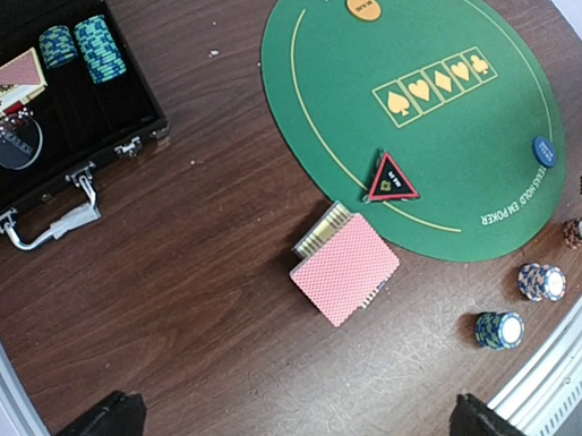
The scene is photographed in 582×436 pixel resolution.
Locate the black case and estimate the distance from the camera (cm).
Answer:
[86, 127], 35.3 cm

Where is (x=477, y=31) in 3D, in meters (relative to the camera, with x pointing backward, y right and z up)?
(-0.511, 0.298, 0.299)

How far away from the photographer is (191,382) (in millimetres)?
331

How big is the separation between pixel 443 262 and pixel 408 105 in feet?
0.637

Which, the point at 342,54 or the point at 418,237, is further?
the point at 342,54

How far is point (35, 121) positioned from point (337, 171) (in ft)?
1.098

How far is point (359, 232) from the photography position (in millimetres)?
357

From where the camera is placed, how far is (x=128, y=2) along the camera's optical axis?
413 mm

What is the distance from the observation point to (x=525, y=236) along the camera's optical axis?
1.435 ft

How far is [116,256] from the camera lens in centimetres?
34.5

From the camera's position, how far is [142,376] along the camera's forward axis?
0.324 meters

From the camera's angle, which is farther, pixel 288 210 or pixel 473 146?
pixel 473 146

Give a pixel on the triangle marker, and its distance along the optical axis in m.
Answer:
[392, 177], 0.405 m

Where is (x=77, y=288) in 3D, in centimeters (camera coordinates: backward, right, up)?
(-33.1, -21.0, -6.8)

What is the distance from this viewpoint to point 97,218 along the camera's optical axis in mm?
344

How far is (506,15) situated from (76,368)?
0.822 m

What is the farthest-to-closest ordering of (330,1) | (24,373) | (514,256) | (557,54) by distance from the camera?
1. (557,54)
2. (330,1)
3. (514,256)
4. (24,373)

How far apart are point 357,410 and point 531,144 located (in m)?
0.435

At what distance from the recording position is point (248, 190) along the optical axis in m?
0.385
